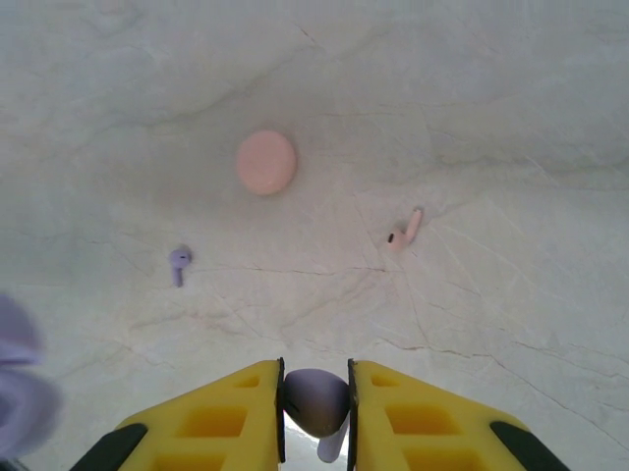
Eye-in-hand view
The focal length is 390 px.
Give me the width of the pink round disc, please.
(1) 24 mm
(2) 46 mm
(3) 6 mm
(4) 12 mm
(2) 46 mm

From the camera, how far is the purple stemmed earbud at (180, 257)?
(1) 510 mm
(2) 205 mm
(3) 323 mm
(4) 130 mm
(3) 323 mm

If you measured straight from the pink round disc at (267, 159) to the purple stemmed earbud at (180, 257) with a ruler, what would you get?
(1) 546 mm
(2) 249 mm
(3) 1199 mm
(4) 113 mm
(4) 113 mm

